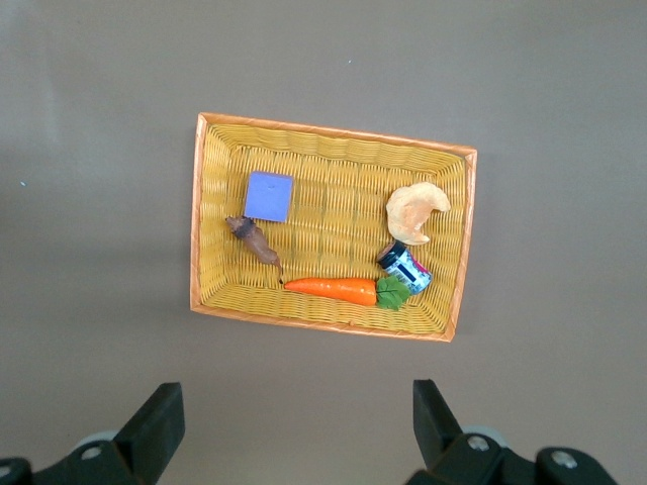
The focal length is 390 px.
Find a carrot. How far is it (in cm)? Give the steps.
Pixel: (356, 290)
Edges: (287, 282), (376, 293)
Size in pixels = sqrt((376 - 287)^2 + (293 - 282)^2) = 90 px
Real size ≈ 13.6 cm
Depth = focal length * real size / size in pixels = 390 * 13.6 / 90 = 58.9 cm
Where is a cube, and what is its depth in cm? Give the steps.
Pixel: (268, 189)
Edges: (265, 220), (272, 173)
Size in pixels = sqrt((272 - 265)^2 + (220 - 173)^2) = 48 px
Real size ≈ 6.5 cm
Depth = focal length * real size / size in pixels = 390 * 6.5 / 48 = 52.8 cm
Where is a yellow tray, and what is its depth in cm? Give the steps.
Pixel: (347, 172)
Edges: (192, 212), (468, 246)
Size in pixels = sqrt((468 - 192)^2 + (246 - 212)^2) = 278 px
Real size ≈ 39.0 cm
Depth = focal length * real size / size in pixels = 390 * 39.0 / 278 = 54.7 cm
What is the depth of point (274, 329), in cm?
62.7
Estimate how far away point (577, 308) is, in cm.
62.9
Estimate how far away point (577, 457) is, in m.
0.09
